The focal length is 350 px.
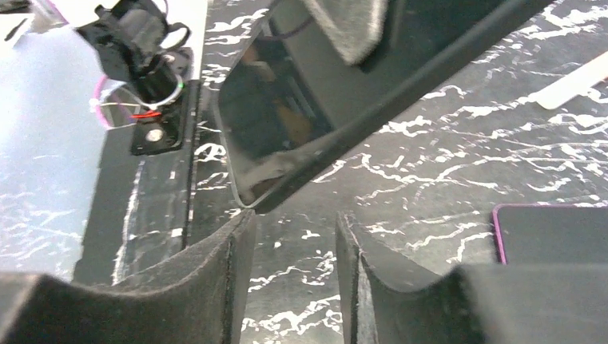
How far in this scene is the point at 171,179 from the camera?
42.0 cm

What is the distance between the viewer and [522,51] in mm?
434

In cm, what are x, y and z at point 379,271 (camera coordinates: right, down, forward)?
(1.7, 2.3, 7.8)

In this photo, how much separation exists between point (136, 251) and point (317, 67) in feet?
1.10

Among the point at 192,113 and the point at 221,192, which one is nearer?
the point at 221,192

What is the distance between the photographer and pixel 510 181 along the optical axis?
1.132 ft

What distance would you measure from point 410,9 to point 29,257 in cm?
47.1

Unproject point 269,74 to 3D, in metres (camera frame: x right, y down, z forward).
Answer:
(-0.014, -0.041, 0.146)

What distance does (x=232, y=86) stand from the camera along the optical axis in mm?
171

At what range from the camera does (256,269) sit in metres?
0.34

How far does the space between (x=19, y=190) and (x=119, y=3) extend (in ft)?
0.91

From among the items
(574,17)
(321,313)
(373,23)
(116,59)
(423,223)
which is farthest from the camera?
(574,17)

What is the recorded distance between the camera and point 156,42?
1.331 feet

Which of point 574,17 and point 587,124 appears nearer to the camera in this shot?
point 587,124

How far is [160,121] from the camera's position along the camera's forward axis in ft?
1.54

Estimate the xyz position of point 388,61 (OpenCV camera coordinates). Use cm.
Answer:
(2.5, -3.2, 10.0)

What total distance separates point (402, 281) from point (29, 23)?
870 mm

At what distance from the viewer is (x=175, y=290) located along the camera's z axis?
0.212ft

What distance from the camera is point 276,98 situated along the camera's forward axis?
0.465ft

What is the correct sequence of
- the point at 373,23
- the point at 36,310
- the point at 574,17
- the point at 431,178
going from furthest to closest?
the point at 574,17
the point at 431,178
the point at 373,23
the point at 36,310

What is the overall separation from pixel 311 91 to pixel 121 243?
345 millimetres

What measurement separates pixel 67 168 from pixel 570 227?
22.64 inches

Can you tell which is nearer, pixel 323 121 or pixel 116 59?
pixel 323 121
